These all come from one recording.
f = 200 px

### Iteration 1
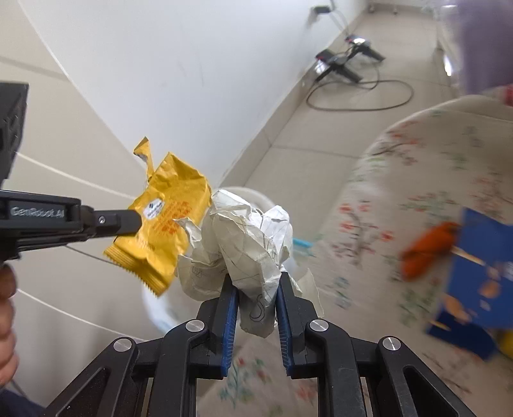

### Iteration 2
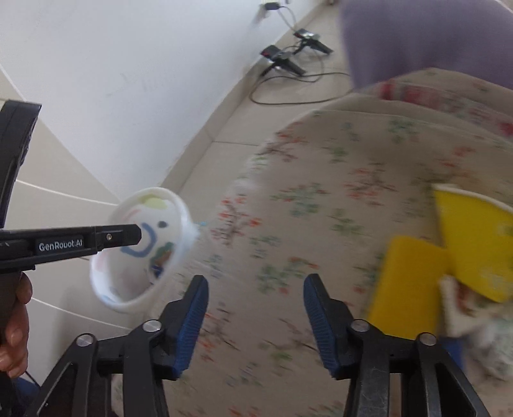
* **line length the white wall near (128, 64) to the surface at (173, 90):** 19.2 centimeters.
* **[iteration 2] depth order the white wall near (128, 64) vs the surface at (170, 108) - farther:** The surface at (170, 108).
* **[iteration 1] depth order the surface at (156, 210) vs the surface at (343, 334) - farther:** The surface at (156, 210).
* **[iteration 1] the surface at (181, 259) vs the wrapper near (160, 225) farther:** The wrapper near (160, 225).
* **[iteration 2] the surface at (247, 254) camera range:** 22.1 centimeters.
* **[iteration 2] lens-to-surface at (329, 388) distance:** 13.5 centimeters.
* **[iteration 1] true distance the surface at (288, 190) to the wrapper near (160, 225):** 52.8 centimeters.
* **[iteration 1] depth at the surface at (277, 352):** 14.0 centimeters.
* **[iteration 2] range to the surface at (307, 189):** 24.3 centimeters.
